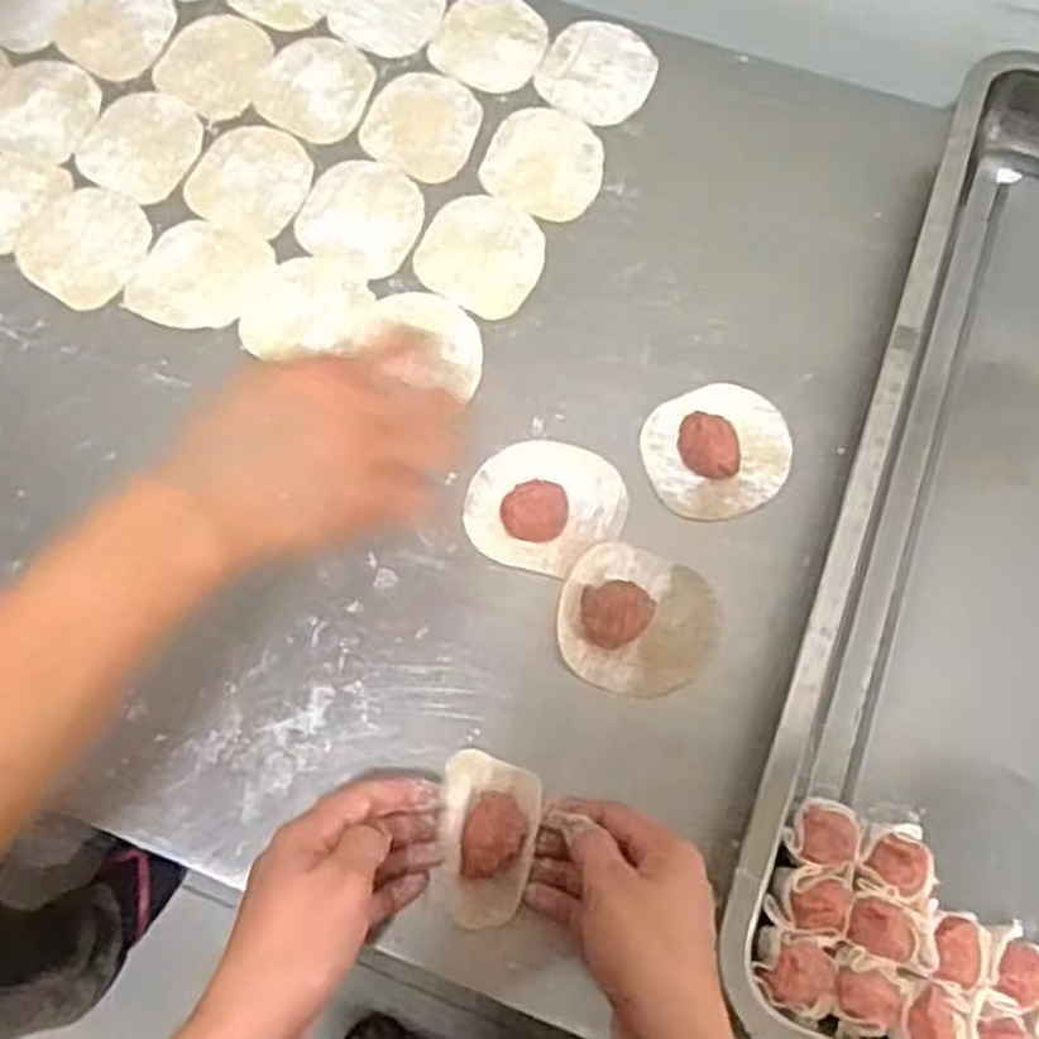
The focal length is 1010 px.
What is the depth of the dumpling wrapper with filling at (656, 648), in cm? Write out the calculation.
Edge pixels: (555, 619), (721, 619)
True size: about 8.5 cm
Size in pixels = 721 - 555 = 166 px
Distance = focal length * true size / size in pixels = 1010 * 8.5 / 166 = 51.7 cm
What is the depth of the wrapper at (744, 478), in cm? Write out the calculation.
Edge pixels: (638, 450), (793, 450)
True size: about 8.6 cm
Size in pixels = 793 - 638 = 155 px
Distance = focal length * true size / size in pixels = 1010 * 8.6 / 155 = 56.0 cm
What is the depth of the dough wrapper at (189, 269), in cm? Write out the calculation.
Edge pixels: (123, 305), (272, 250)
True size: about 9.7 cm
Size in pixels = sqrt((272 - 123)^2 + (305 - 250)^2) = 159 px
Distance = focal length * true size / size in pixels = 1010 * 9.7 / 159 = 61.6 cm
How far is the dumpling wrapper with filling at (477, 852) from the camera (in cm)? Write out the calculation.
Edge pixels: (484, 751), (472, 930)
True size: about 8.3 cm
Size in pixels = sqrt((484 - 472)^2 + (930 - 751)^2) = 179 px
Distance = focal length * true size / size in pixels = 1010 * 8.3 / 179 = 46.8 cm
